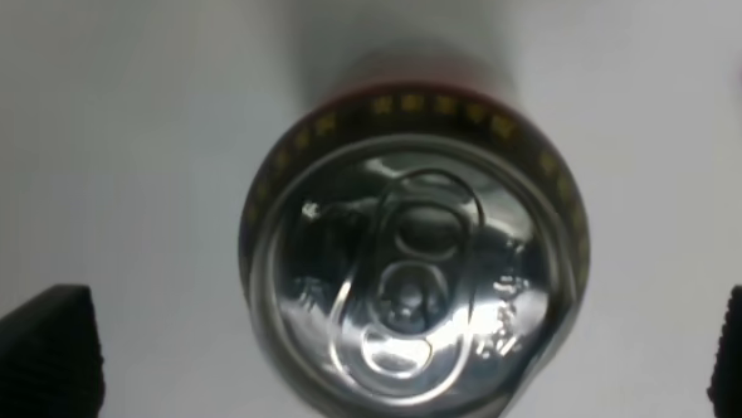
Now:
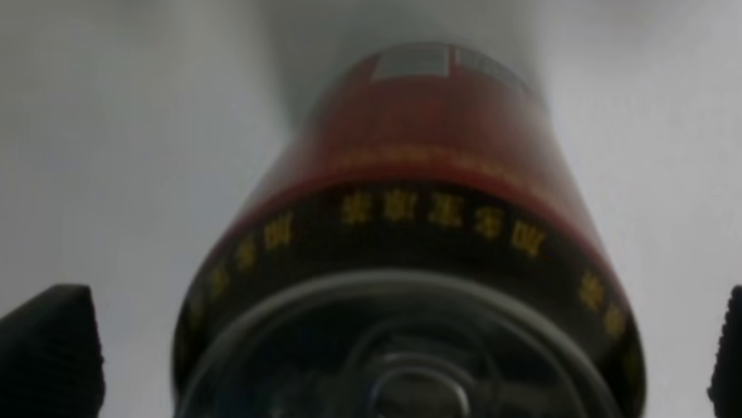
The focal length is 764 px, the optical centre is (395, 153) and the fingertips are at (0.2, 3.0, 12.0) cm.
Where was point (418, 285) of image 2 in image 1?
[428, 149]
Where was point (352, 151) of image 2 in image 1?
[374, 80]
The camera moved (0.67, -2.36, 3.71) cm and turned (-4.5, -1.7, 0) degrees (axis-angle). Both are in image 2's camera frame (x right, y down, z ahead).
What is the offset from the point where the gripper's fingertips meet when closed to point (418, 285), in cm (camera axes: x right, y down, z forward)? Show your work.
Same point in image 1: (428, 149)
Lens distortion: small
Corrected for the turn = (428, 149) rotated by (4.5, 1.7, 0) degrees = (451, 89)
Parallax in y = 89 - 285 = -196 px
Pixels from centre = 89 - 153 = -64 px
Depth = (focal length · move down - pixels from centre · move ahead) / parallax = (764 · (-2.36) - (-64) · 3.71) / (-196) = (-1803.04 - (-237.44)) / (-196) = -1565.6 / (-196) = 8.0 cm
Right of the camera = (x - centre x) · depth / focal length = (418 - 395) · 8.0 / 764 = 0.2 cm
Down from the camera = (y - centre y) · depth / focal length = (285 - 153) · 8.0 / 764 = 1.4 cm
Offset = (right, down, depth) - fingertips = (0.2, 1.4, 8.0) - (0.2, 3.0, 12.0) = (0.0, -1.6, -4.0) cm
Would the fingertips close on that exact spot? no
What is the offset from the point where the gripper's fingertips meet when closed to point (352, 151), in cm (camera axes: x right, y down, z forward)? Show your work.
Same point in image 1: (374, 80)
Lens distortion: small
Corrected for the turn = (374, 80) rotated by (4.5, 1.7, 0) degrees = (397, 19)
Parallax in y = 19 - 151 = -132 px
Pixels from centre = 19 - 153 = -134 px
Depth = (focal length · move down - pixels from centre · move ahead) / parallax = (764 · (-2.36) - (-134) · 3.71) / (-132) = (-1803.04 - (-497.14)) / (-132) = -1305.9 / (-132) = 9.9 cm
Right of the camera = (x - centre x) · depth / focal length = (352 - 395) · 9.9 / 764 = -0.6 cm
Down from the camera = (y - centre y) · depth / focal length = (151 - 153) · 9.9 / 764 = 0.0 cm
Offset = (right, down, depth) - fingertips = (-0.6, 0.0, 9.9) - (0.2, 3.0, 12.0) = (-0.8, -3.0, -2.1) cm
Would the fingertips close on that exact spot? no
